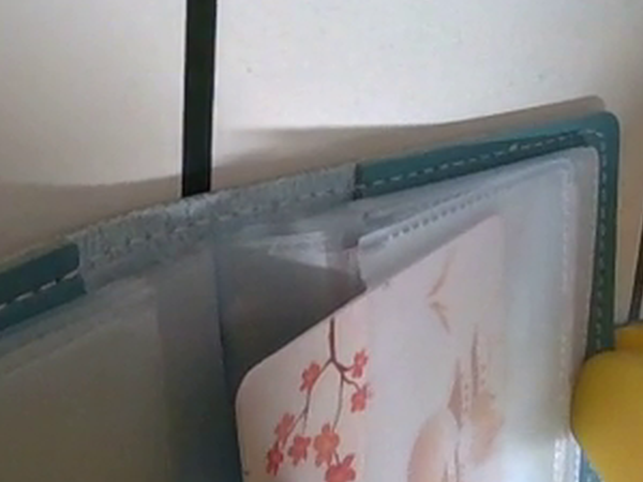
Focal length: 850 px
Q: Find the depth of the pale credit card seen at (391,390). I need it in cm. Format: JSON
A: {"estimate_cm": 10.6}
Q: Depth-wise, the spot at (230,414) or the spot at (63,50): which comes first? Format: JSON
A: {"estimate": "spot at (63,50)"}
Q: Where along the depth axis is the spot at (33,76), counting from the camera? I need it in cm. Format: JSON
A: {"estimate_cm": 8.2}
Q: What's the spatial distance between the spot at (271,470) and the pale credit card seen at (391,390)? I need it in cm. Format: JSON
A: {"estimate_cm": 2.2}
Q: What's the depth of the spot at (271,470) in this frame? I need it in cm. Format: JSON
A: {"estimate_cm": 9.0}
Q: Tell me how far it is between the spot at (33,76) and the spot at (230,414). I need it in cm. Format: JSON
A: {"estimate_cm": 4.7}
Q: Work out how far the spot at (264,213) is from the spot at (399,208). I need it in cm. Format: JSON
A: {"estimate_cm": 1.9}
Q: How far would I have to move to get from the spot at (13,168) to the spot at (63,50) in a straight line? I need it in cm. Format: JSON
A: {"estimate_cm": 1.3}
